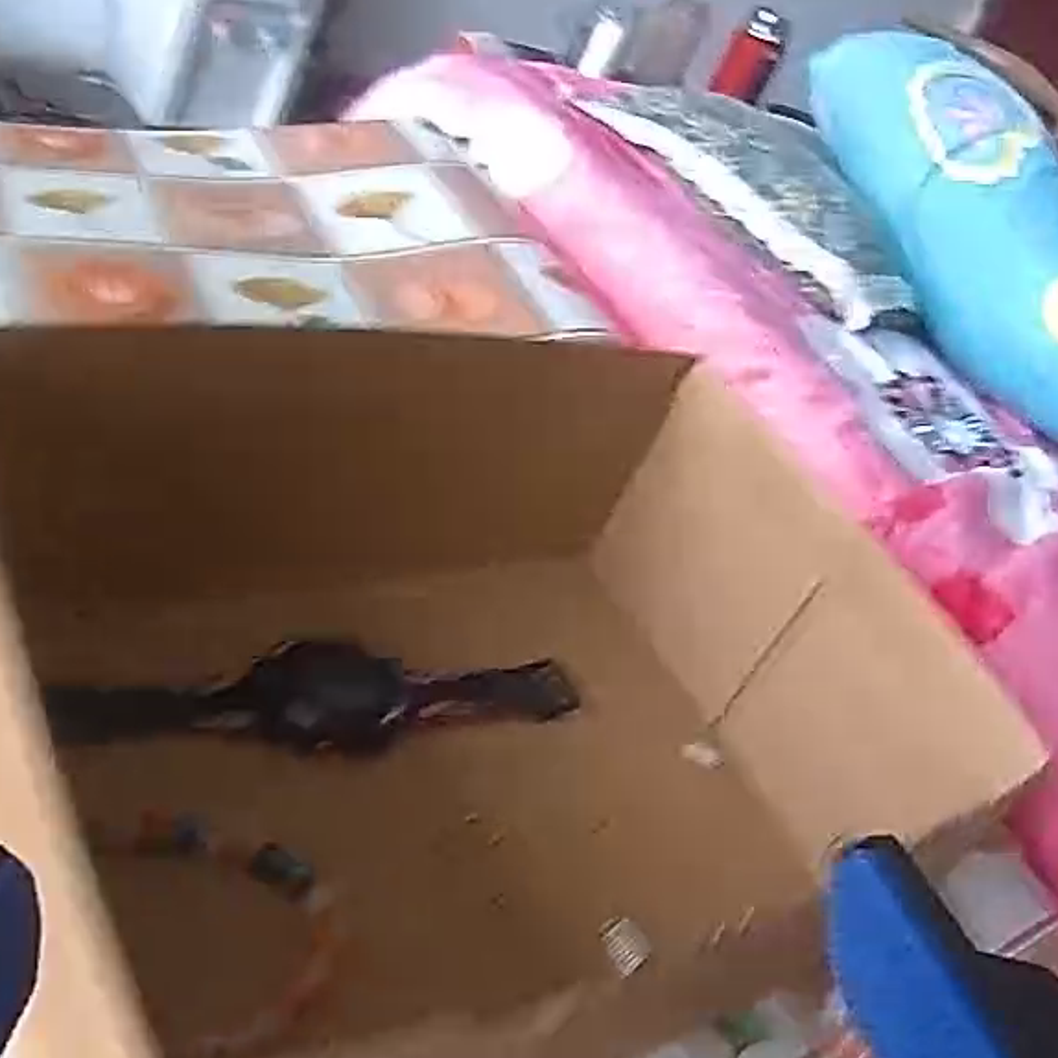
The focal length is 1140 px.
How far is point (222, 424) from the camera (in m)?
0.36
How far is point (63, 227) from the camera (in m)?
0.56
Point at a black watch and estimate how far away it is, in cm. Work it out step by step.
Position in the image: (330, 693)
Edges: (309, 756), (315, 638)
Apparent size = sqrt((315 - 309)^2 + (756 - 638)^2) = 118 px
Real size: about 3.9 cm
Distance from the camera = focal length * real size / apparent size = 1140 * 3.9 / 118 = 37.7 cm
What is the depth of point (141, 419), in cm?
33.9
